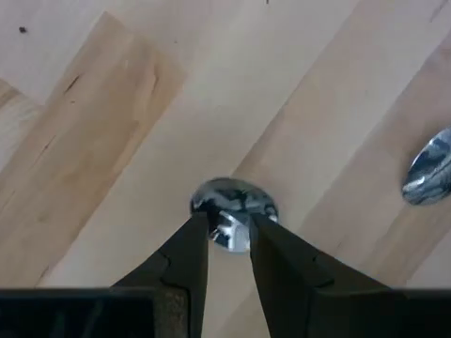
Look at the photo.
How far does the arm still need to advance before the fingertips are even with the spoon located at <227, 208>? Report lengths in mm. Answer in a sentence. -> The fingertips would draw even with the spoon located at <227, 208> after a forward move of 29 millimeters.
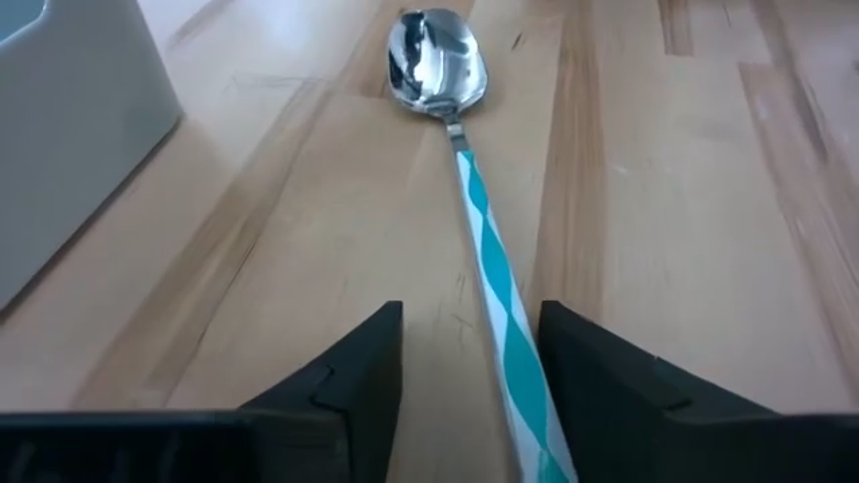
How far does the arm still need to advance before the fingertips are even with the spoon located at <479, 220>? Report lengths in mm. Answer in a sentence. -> The fingertips would draw even with the spoon located at <479, 220> after a forward move of 24 millimeters.
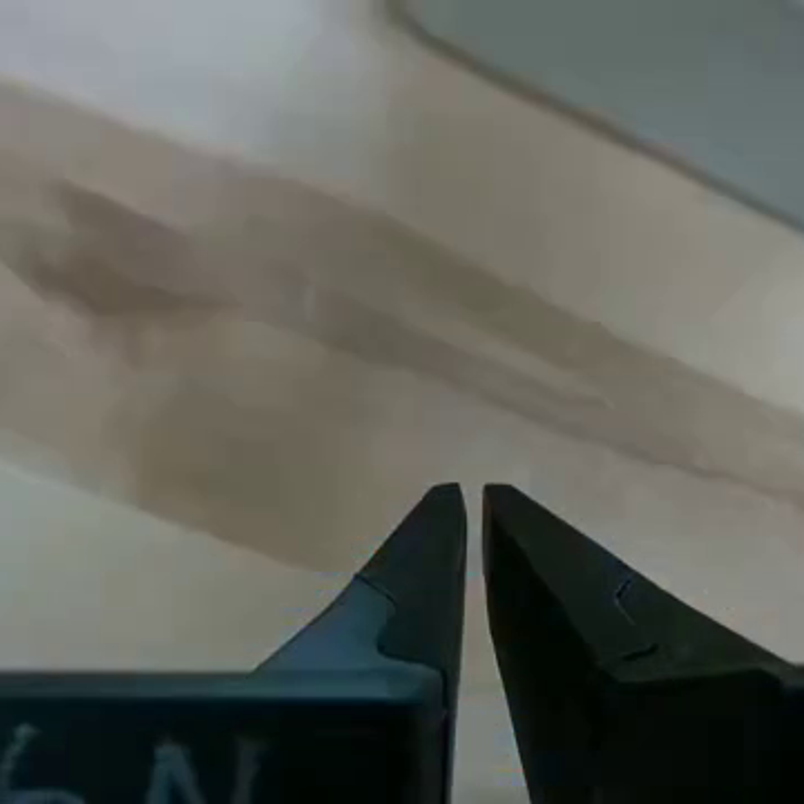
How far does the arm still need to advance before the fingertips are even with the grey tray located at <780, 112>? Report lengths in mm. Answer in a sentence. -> The fingertips would draw even with the grey tray located at <780, 112> after a forward move of 15 millimeters.
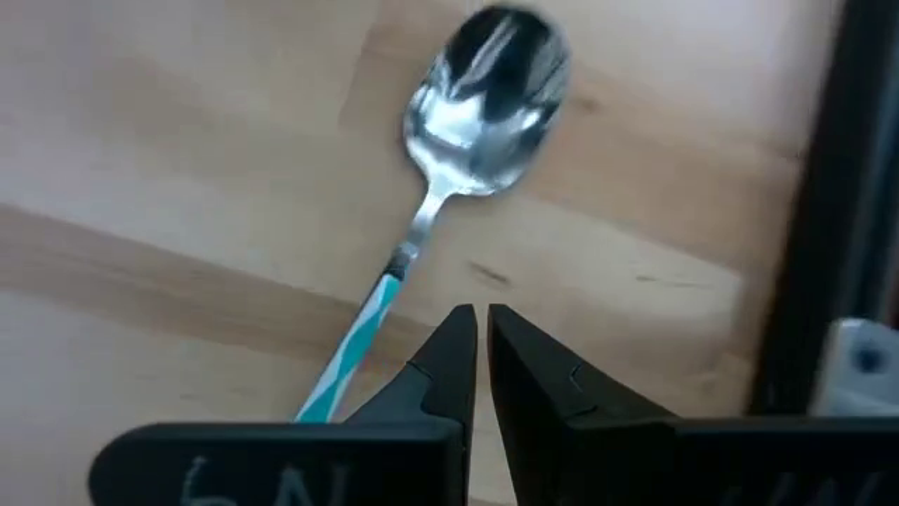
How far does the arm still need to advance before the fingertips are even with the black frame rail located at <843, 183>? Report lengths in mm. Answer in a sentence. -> The fingertips would draw even with the black frame rail located at <843, 183> after a forward move of 47 millimeters.
